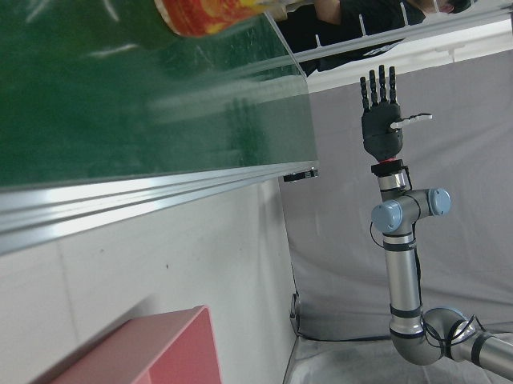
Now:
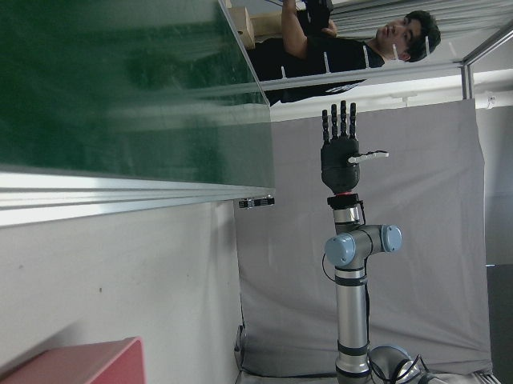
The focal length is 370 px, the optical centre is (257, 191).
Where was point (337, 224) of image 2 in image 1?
[382, 191]
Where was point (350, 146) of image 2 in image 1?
[391, 112]
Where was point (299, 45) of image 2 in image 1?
[331, 10]
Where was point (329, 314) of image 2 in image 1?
[381, 279]
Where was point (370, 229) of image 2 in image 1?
[417, 194]
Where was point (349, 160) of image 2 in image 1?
[391, 126]
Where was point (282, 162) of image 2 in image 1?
[323, 133]
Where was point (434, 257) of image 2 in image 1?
[488, 217]
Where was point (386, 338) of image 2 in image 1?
[440, 300]
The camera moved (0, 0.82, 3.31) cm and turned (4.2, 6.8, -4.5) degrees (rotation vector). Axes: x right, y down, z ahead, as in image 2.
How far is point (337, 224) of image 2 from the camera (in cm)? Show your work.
Same point in image 1: (382, 191)
Lens distortion: small
With the camera's turn undone = (382, 191) rotated by (-4.2, -6.8, 4.5) degrees = (334, 226)
Parallax in x = 334 − 337 = -3 px, too small to triangulate
Depth ≈ 109.3 cm
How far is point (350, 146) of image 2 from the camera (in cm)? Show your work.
Same point in image 1: (391, 112)
Lens distortion: small
With the camera's turn undone = (391, 112) rotated by (-4.2, -6.8, 4.5) degrees = (346, 151)
Parallax in y = 151 − 146 = 5 px, too small to triangulate
Depth ≈ 106.0 cm
